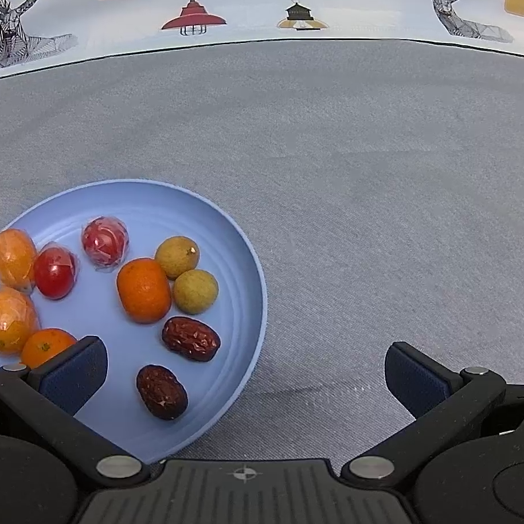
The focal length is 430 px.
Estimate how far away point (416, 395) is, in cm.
10.5
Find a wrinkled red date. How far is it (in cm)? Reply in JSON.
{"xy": [159, 387], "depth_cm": 21.1}
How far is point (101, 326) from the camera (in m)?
0.251
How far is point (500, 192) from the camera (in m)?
0.315
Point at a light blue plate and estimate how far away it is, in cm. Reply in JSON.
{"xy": [156, 211], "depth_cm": 29.5}
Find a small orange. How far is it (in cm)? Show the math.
Location: (143, 286)
Edge pixels: (135, 259), (153, 322)
Apparent size = √((153 - 135)² + (322 - 259)²) = 66 px
Real size ≈ 3.8 cm
Depth = focal length · real size / apparent size = 430 · 3.8 / 66 = 24.8 cm
